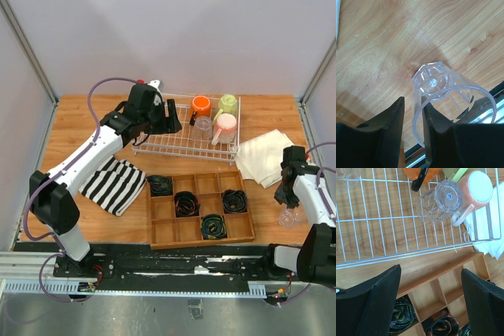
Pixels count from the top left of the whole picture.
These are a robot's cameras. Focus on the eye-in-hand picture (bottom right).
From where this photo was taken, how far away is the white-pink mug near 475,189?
288 mm
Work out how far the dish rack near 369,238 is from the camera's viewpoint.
343 mm
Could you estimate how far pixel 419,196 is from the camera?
389 mm
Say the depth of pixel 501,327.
63 mm
